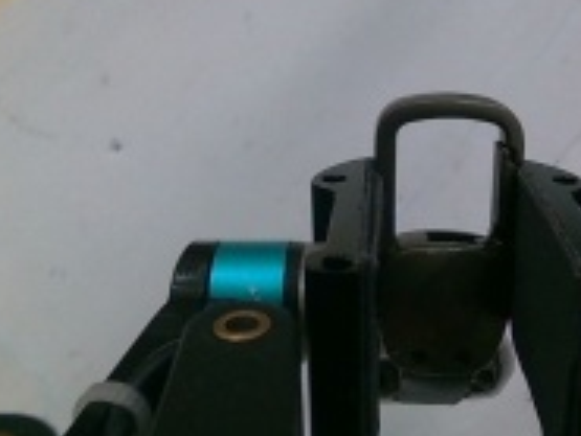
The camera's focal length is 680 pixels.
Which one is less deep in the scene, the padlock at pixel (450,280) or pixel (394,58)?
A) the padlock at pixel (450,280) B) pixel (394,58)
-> A
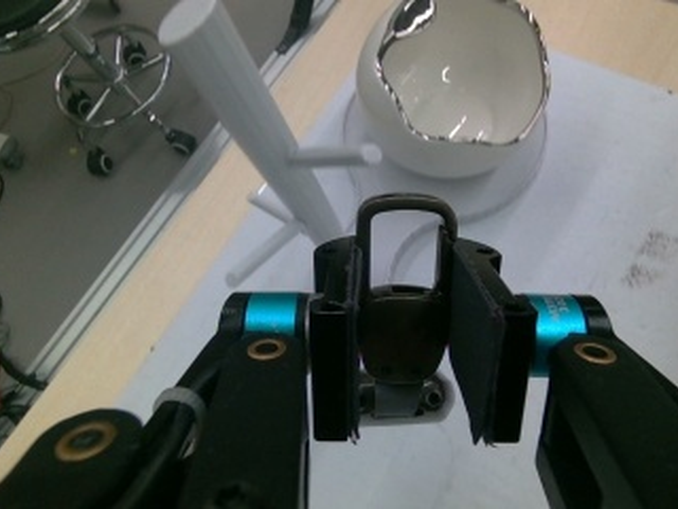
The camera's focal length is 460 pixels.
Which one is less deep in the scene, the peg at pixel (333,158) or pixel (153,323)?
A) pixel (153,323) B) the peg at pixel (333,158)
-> B
